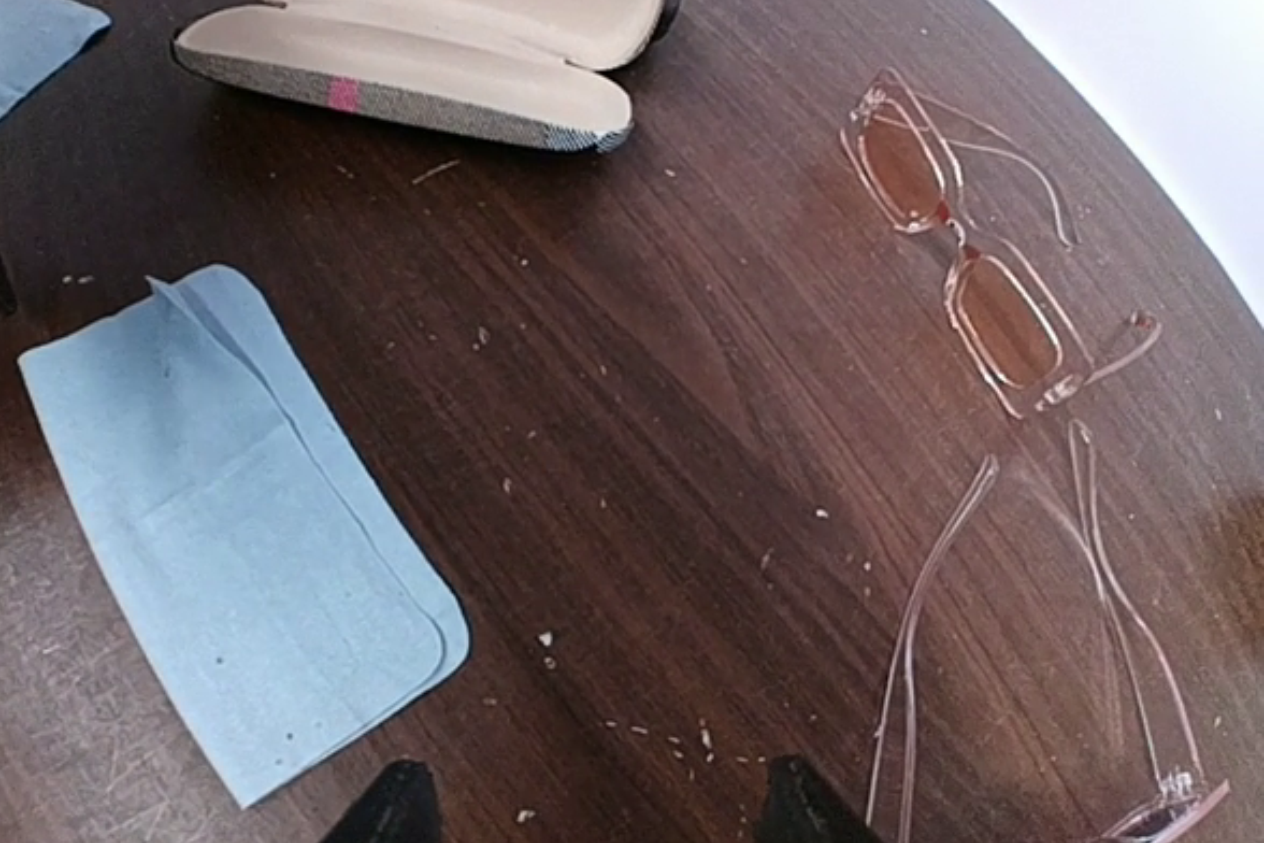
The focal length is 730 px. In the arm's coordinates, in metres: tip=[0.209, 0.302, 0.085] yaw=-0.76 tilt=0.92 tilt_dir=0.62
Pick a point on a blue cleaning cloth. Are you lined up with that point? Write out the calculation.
Blue cleaning cloth: at (291, 618)
Where the gripper would land if lowered vertically: (523, 780)
Gap right in the image: about -0.059 m
Gap up in the image: about 0.035 m
Image right, in the arm's axes = (cos(yaw), sin(yaw)) = (cos(-0.76), sin(-0.76)) = (0.725, -0.689)
Image up, in the arm's axes = (-sin(yaw), cos(yaw)) = (0.689, 0.725)
Move = gap right * image right + gap up * image up = -0.059 * (0.725, -0.689) + 0.035 * (0.689, 0.725) = (-0.019, 0.066) m
New position = tip + move = (0.209, 0.302) + (-0.019, 0.066) = (0.190, 0.368) m
Length of the move = sqrt((-0.019)^2 + 0.066^2) = 0.069 m
Lined up (within 0.02 m)? 0.069 >= 0.02, so no
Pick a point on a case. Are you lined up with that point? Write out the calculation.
Case: at (454, 11)
Where the gripper would land if lowered vertically: (523, 780)
Gap right in the image: about -0.039 m
Gap up in the image: about 0.244 m
Image right, in the arm's axes = (cos(yaw), sin(yaw)) = (cos(-0.76), sin(-0.76)) = (0.725, -0.689)
Image up, in the arm's axes = (-sin(yaw), cos(yaw)) = (0.689, 0.725)
Move = gap right * image right + gap up * image up = -0.039 * (0.725, -0.689) + 0.244 * (0.689, 0.725) = (0.140, 0.204) m
New position = tip + move = (0.209, 0.302) + (0.140, 0.204) = (0.349, 0.506) m
Length of the move = sqrt(0.140^2 + 0.204^2) = 0.247 m
Lined up (within 0.02 m)? 0.247 >= 0.02, so no
